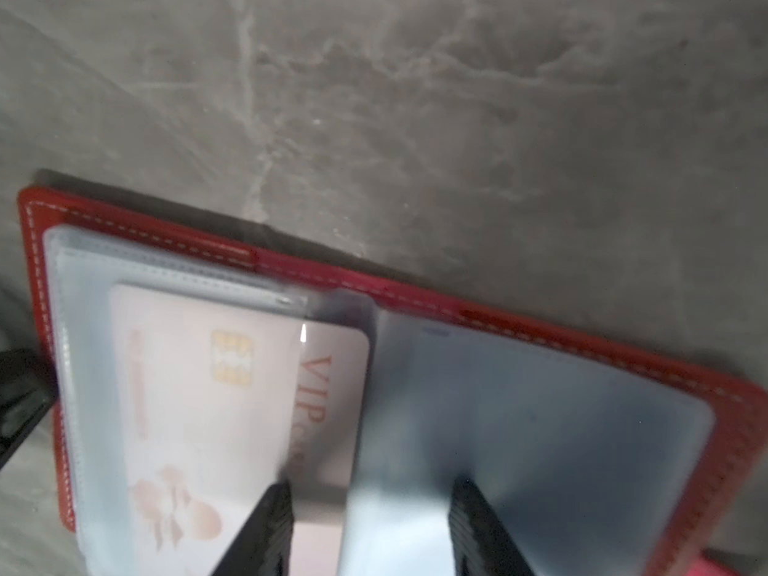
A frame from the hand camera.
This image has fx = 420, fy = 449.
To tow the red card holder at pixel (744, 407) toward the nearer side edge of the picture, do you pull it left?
No

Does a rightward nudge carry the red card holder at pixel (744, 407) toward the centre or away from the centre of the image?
Away from the centre

